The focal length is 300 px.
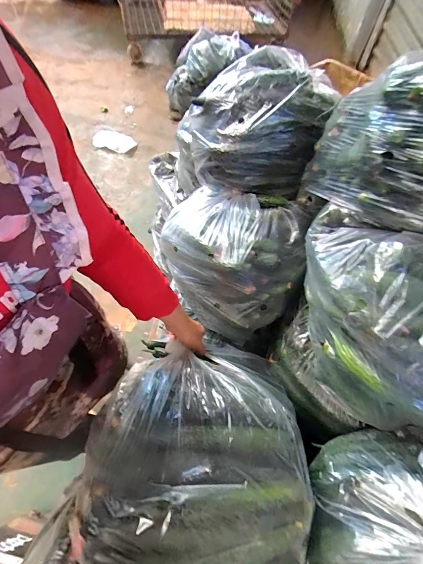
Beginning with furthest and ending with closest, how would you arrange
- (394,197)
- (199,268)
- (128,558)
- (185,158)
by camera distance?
(185,158)
(199,268)
(394,197)
(128,558)

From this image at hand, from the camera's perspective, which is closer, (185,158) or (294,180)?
(294,180)

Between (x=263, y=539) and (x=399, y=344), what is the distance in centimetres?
33.0

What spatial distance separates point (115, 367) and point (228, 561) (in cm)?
41.3

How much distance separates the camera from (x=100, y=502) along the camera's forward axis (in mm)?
386

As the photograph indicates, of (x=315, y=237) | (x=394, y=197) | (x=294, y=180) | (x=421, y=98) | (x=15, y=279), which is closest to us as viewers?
(x=15, y=279)

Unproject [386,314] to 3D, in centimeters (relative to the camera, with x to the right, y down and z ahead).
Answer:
(26.8, 5.0, 45.9)

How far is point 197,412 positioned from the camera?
0.467 m

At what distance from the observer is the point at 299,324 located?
68.2 centimetres

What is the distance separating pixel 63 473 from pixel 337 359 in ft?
3.966

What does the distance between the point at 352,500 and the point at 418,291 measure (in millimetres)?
336

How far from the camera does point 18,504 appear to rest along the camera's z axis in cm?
108.4

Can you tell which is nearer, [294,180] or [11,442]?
[11,442]

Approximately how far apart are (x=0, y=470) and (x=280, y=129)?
85.5cm

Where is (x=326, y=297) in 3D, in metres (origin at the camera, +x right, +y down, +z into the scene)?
(0.207, 0.027, 0.540)

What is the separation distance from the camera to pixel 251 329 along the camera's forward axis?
693 millimetres

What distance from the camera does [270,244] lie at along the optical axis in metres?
0.685

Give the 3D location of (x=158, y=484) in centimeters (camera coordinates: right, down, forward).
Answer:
(-7.2, 27.4, 40.5)

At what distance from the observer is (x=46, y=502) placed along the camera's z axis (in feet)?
3.659

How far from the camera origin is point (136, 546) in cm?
36.0

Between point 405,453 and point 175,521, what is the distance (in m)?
0.403

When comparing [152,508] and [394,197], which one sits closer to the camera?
[152,508]

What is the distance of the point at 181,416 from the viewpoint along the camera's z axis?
467mm
